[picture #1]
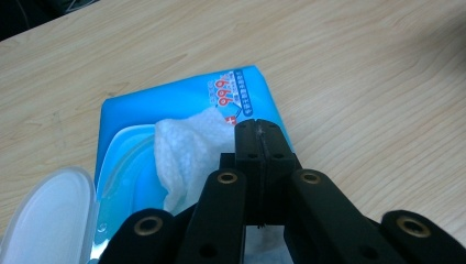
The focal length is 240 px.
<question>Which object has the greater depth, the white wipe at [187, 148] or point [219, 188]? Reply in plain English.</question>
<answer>The white wipe at [187, 148] is more distant.</answer>
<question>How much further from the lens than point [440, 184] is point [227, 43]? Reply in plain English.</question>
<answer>Just about 4.2 inches.</answer>
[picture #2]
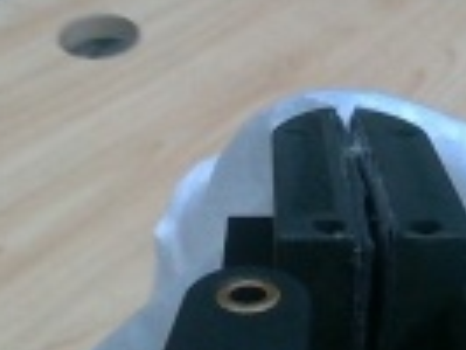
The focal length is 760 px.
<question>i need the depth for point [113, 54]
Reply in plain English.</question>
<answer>Roughly 18.1 inches from the viewpoint.</answer>
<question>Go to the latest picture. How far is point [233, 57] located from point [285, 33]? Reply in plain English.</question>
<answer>Best guess: 1.7 inches.</answer>
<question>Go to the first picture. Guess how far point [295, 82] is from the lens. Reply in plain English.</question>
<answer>Close to 9.1 inches.</answer>
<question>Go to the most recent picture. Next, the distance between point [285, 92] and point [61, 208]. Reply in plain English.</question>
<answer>Roughly 5.7 inches.</answer>
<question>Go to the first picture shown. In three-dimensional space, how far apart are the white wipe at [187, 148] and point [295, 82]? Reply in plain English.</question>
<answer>Best guess: 6.1 inches.</answer>
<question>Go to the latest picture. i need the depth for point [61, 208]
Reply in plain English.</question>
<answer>14.5 inches from the camera.</answer>
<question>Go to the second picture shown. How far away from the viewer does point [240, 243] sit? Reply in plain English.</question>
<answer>Looks like 3.4 inches.</answer>
